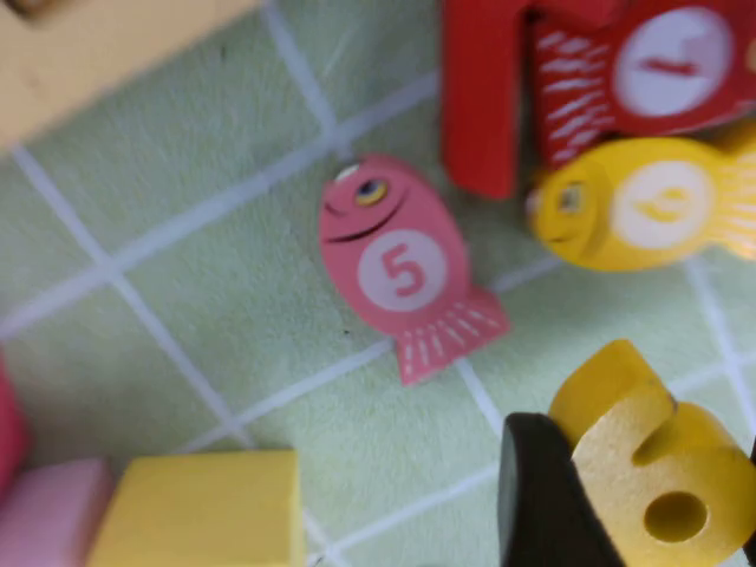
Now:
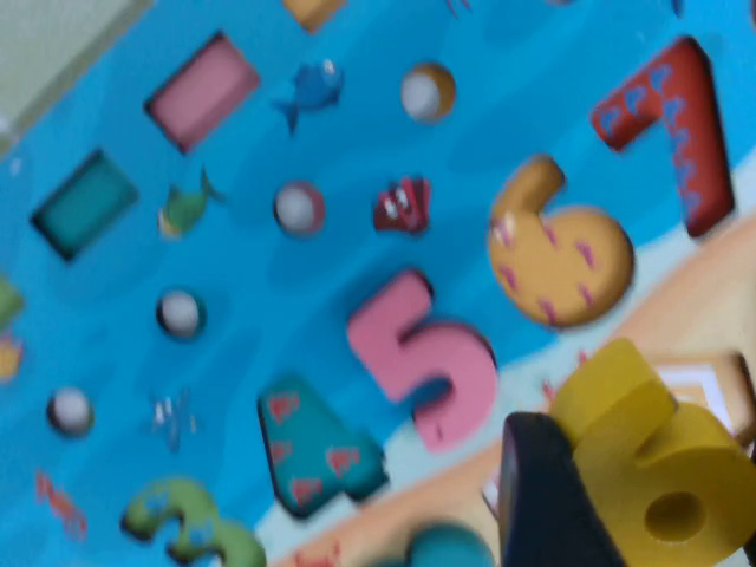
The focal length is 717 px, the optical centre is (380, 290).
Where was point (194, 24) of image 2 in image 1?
out of view
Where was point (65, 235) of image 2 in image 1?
out of view
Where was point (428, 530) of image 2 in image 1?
out of view
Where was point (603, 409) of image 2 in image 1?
moved
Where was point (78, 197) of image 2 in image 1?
out of view
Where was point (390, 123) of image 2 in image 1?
out of view
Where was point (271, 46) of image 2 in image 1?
out of view
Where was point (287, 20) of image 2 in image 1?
out of view
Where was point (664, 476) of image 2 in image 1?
moved
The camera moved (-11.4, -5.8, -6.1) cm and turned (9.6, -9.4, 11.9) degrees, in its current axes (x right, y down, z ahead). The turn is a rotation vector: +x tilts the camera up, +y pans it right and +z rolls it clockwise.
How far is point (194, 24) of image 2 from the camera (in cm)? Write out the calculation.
Same point in image 1: out of view, so can't triangulate
Depth ≈ 15.9 cm
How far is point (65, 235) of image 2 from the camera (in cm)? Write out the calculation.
Same point in image 1: out of view, so can't triangulate
Depth ≈ 17.0 cm
